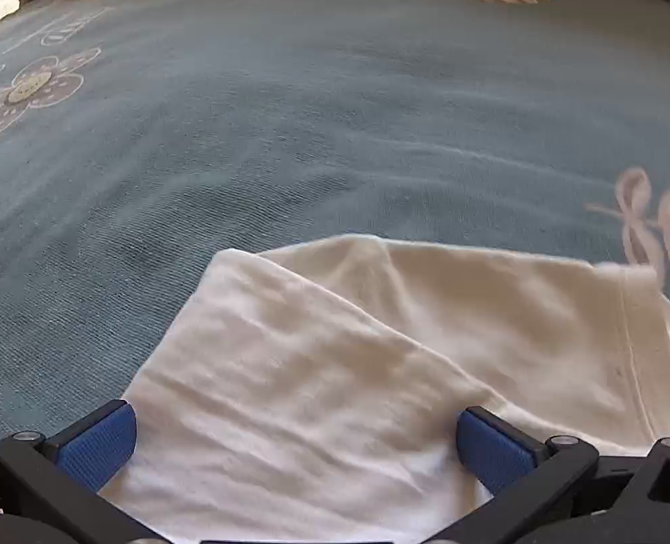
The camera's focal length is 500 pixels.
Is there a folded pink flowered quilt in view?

Nope

